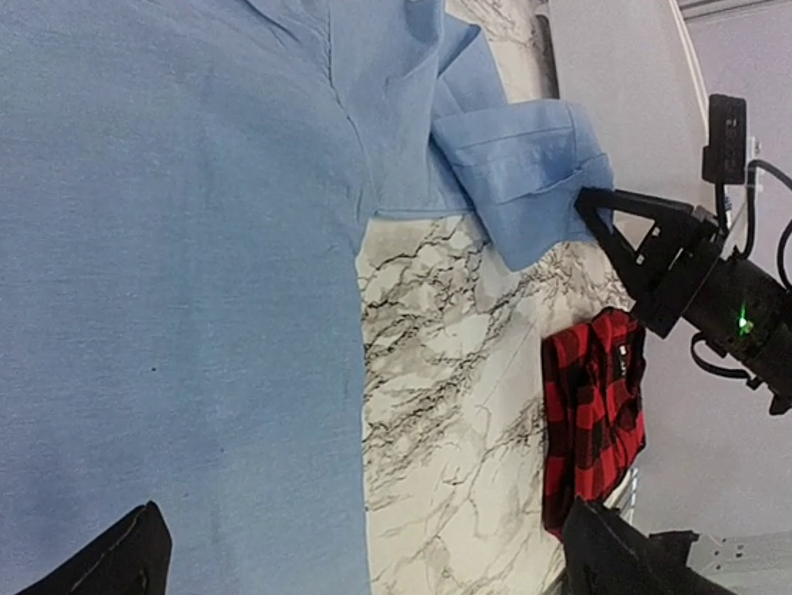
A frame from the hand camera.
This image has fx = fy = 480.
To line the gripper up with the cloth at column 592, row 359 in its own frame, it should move 22.5cm right and 16.0cm down.
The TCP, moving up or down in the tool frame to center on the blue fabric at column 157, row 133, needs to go 6.9cm up.
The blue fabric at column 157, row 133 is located 17.0cm from the end effector's fingertips.
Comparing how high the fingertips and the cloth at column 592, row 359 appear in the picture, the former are lower.
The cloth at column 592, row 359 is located 41.1cm from the end effector's fingertips.
